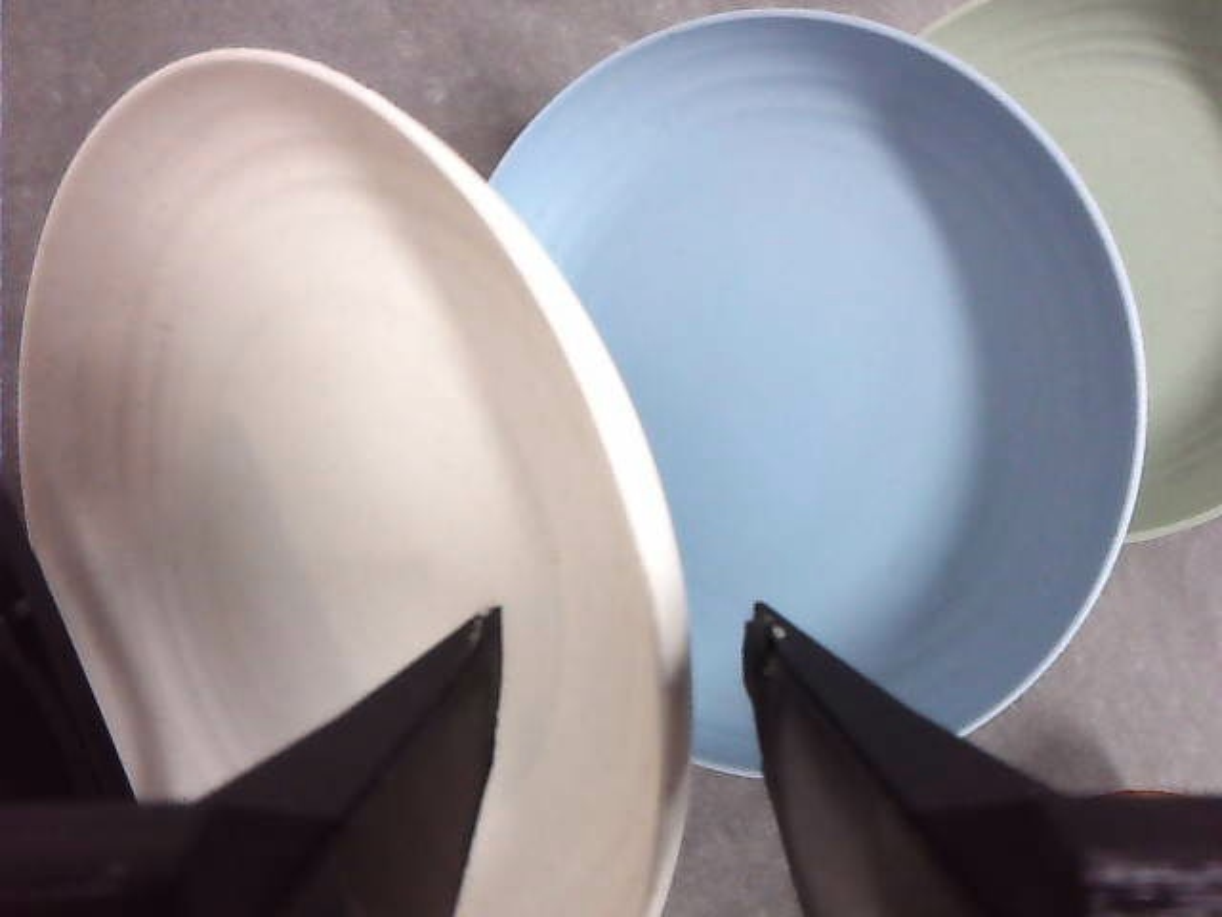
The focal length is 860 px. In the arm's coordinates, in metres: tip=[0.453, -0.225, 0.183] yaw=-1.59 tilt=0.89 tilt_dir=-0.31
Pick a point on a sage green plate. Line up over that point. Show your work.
Sage green plate: at (1117, 75)
Going straight down, the gripper lands at: (625, 635)
Gap right in the picture ~ 0.189 m
Gap up in the picture ~ 0.224 m
Picture right, in the arm's axes = (cos(yaw), sin(yaw)) = (cos(-1.59), sin(-1.59)) = (-0.019, -1.000)
Picture up, in the arm's axes = (-sin(yaw), cos(yaw)) = (1.000, -0.019)
Move = gap right * picture right + gap up * picture up = 0.189 * (-0.019, -1.000) + 0.224 * (1.000, -0.019) = (0.220, -0.193) m
New position = tip + move = (0.453, -0.225) + (0.220, -0.193) = (0.673, -0.418) m
Distance to move = sqrt(0.220**2 + (-0.193)**2) = 0.293 m
Lined up to begin with (within 0.02 m)? 0.293 >= 0.02, so no
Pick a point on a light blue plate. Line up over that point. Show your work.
Light blue plate: at (846, 276)
Going straight down, the gripper lands at: (625, 635)
Gap right in the picture ~ 0.076 m
Gap up in the picture ~ 0.116 m
Picture right, in the arm's axes = (cos(yaw), sin(yaw)) = (cos(-1.59), sin(-1.59)) = (-0.019, -1.000)
Picture up, in the arm's axes = (-sin(yaw), cos(yaw)) = (1.000, -0.019)
Move = gap right * picture right + gap up * picture up = 0.076 * (-0.019, -1.000) + 0.116 * (1.000, -0.019) = (0.115, -0.078) m
New position = tip + move = (0.453, -0.225) + (0.115, -0.078) = (0.568, -0.303) m
Distance to move = sqrt(0.115**2 + (-0.078)**2) = 0.139 m
Lined up to begin with (within 0.02 m)? 0.139 >= 0.02, so no
